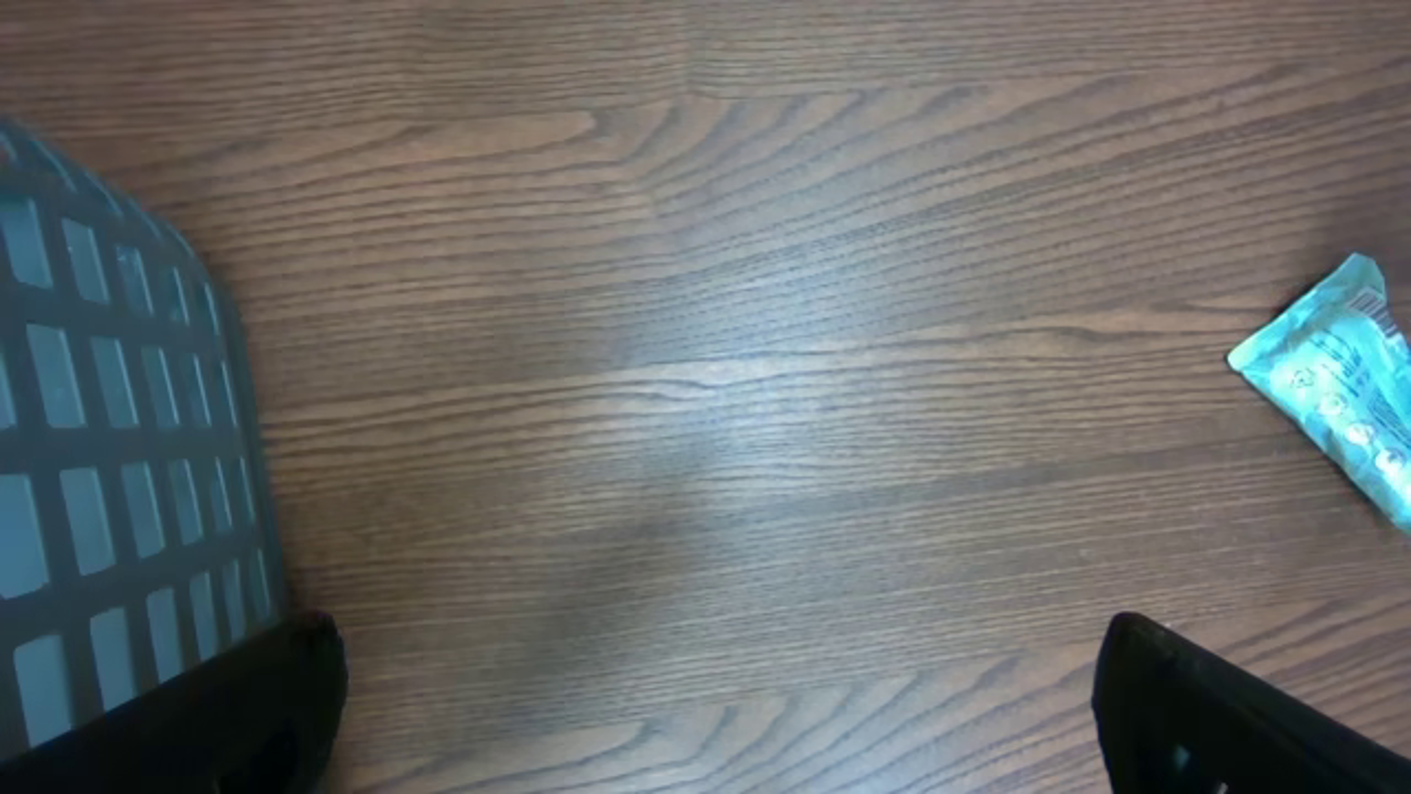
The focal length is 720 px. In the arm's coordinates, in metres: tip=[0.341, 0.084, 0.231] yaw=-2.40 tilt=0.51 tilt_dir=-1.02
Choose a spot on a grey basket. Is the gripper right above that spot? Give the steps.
Grey basket: pixel (139, 543)
Spot straight below the gripper: (648, 495)
Error right in the picture ≈ -0.145 m
Error up in the picture ≈ -0.004 m
Picture right, in the arm's axes = (cos(yaw), sin(yaw)) = (cos(-2.40), sin(-2.40)) = (-0.737, -0.675)
Picture up, in the arm's axes = (-sin(yaw), cos(yaw)) = (0.675, -0.737)
Move = error right · picture right + error up · picture up = -0.145 · (-0.737, -0.675) + (-0.004) · (0.675, -0.737) = (0.104, 0.101) m
New position = tip + move = (0.341, 0.084) + (0.104, 0.101) = (0.445, 0.185) m
Length of the move = √(0.104² + 0.101²) = 0.145 m
Lined up (within 0.02 m)? 0.145 ≥ 0.02, so no
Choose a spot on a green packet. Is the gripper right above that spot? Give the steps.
Green packet: pixel (1326, 360)
Spot straight below the gripper: (648, 495)
Error right in the picture ≈ 0.344 m
Error up in the picture ≈ 0.070 m
Picture right, in the arm's axes = (cos(yaw), sin(yaw)) = (cos(-2.40), sin(-2.40)) = (-0.737, -0.675)
Picture up, in the arm's axes = (-sin(yaw), cos(yaw)) = (0.675, -0.737)
Move = error right · picture right + error up · picture up = 0.344 · (-0.737, -0.675) + 0.070 · (0.675, -0.737) = (-0.206, -0.284) m
New position = tip + move = (0.341, 0.084) + (-0.206, -0.284) = (0.135, -0.200) m
Length of the move = √((-0.206)² + (-0.284)²) = 0.351 m
Lined up (within 0.02 m)? 0.351 ≥ 0.02, so no
